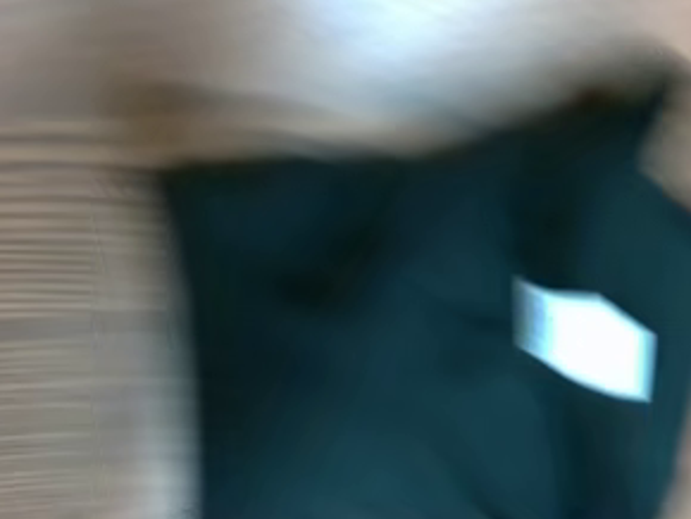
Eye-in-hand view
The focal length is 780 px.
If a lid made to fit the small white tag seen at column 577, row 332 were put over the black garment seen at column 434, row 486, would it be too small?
Yes.
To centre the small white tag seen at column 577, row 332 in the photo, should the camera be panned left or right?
Right.
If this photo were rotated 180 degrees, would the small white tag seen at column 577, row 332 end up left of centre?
Yes.
